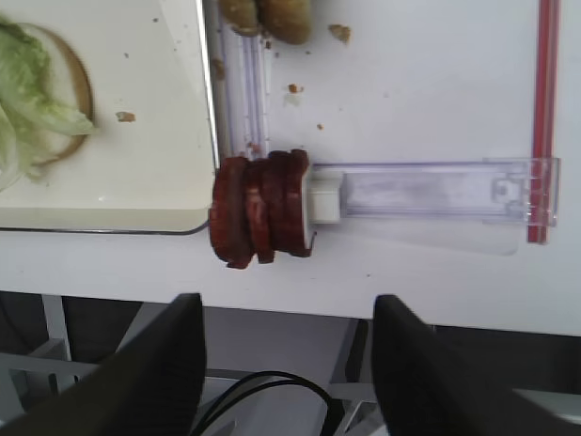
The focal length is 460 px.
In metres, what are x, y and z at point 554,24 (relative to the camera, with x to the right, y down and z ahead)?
(0.137, -0.101, 0.238)

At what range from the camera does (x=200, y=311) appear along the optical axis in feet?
0.372

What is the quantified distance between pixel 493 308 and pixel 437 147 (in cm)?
10.5

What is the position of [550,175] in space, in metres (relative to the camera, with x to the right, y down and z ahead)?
(0.144, -0.024, 0.257)

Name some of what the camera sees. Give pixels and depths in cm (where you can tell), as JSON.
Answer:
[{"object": "clear holder", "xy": [428, 192]}, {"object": "meat patties", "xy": [263, 219], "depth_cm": 24.0}]

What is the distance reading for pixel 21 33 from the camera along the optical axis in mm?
283

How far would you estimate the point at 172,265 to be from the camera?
0.328 m

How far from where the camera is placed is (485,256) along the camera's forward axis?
0.277 m

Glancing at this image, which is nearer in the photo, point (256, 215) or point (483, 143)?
point (256, 215)

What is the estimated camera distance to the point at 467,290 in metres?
0.285

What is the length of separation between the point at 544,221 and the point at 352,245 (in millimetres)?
111

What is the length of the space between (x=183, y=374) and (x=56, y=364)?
1.753 feet

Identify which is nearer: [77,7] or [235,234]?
[235,234]

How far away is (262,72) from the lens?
27.8 centimetres

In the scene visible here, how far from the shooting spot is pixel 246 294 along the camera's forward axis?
321 millimetres

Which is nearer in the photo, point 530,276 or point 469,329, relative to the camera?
point 530,276

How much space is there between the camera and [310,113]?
278mm

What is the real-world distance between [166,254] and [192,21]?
0.156 metres
